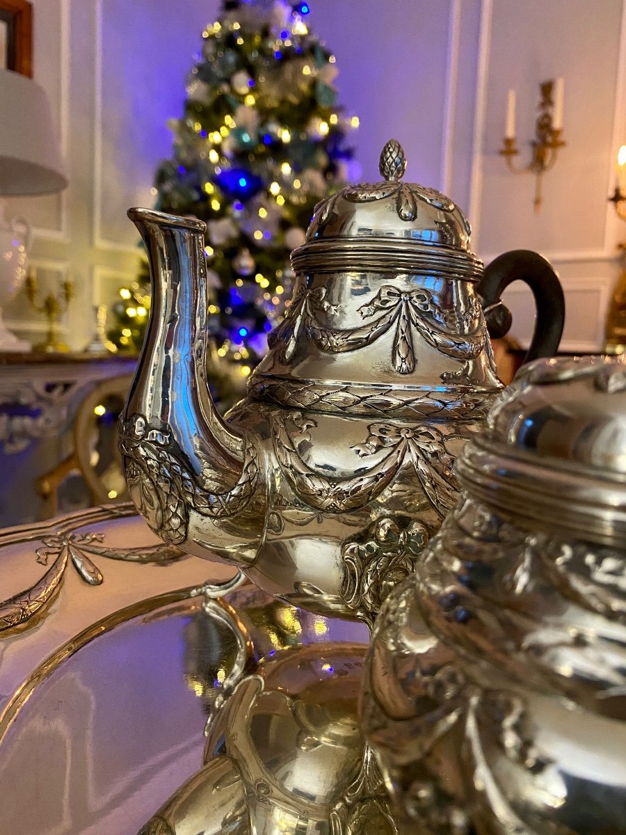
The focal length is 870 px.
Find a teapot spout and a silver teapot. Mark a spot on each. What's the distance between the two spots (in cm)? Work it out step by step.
Teapot spout: pixel (184, 414), depth ~ 33.5 cm
Silver teapot: pixel (327, 394), depth ~ 34.0 cm
Offset in the image plane ~ 5.5 cm
Depth offset = 34.0 - 33.5 = 0.5 cm
Total distance = sqrt(offset in the image plane**2 + depth offset**2) = sqrt(5.5**2 + 0.5**2) = 5.5 cm
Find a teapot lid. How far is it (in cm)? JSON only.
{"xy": [388, 228], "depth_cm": 35.7}
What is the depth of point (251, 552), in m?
0.342
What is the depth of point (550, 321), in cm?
43.1
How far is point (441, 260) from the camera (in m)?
0.359
